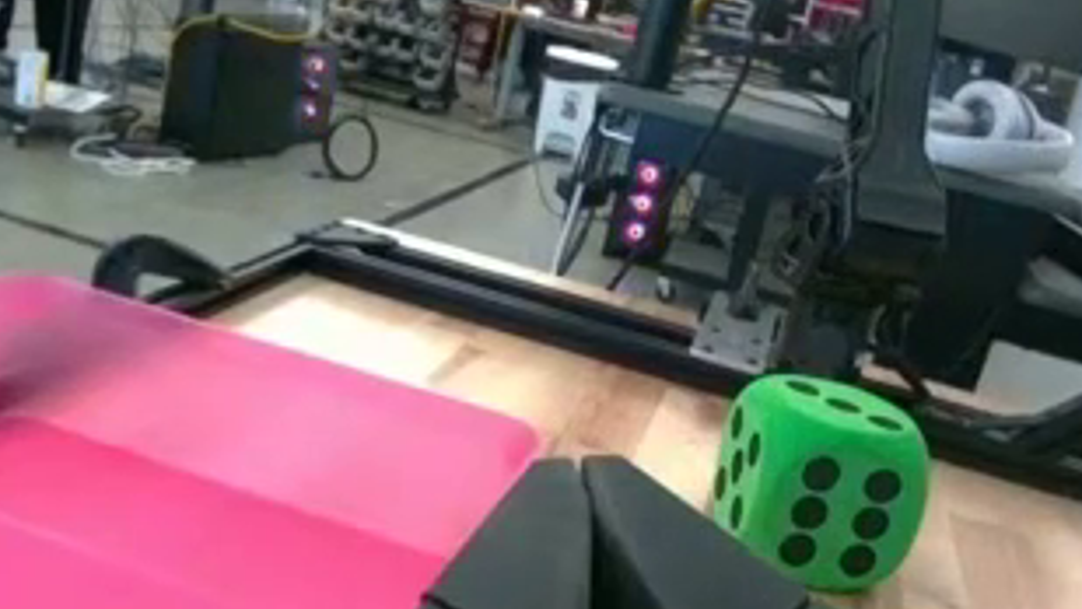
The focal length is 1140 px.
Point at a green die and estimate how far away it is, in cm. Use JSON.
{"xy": [824, 453], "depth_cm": 49.7}
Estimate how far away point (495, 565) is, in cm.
8.1
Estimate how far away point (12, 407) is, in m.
0.511
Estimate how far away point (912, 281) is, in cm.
72.3
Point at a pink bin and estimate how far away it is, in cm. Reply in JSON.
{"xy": [131, 516], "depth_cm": 46.1}
